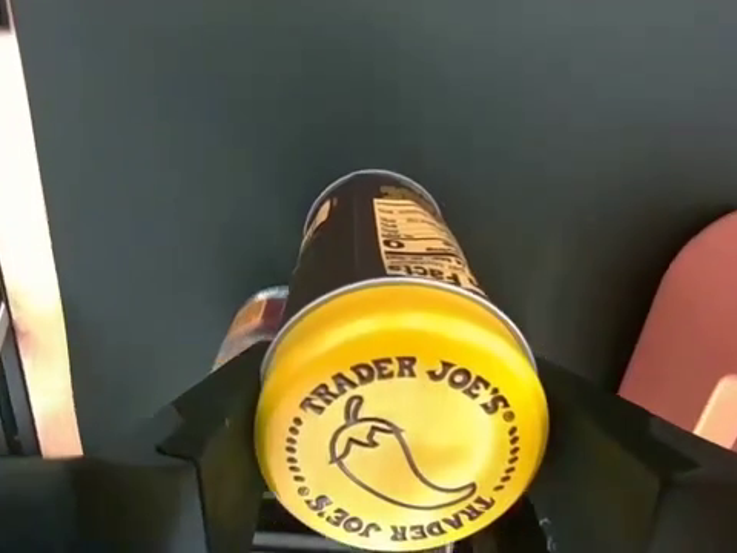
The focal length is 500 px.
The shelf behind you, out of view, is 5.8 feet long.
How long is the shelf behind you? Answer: 5.8 feet
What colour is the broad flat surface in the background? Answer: It is a dark greenish grey.
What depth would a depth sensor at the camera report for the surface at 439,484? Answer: 8.1 cm.
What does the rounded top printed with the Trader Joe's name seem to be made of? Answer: Probably plastic
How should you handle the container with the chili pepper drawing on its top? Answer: Grip it firmly around its sides and keep it steady so it doesn't slip or drop.
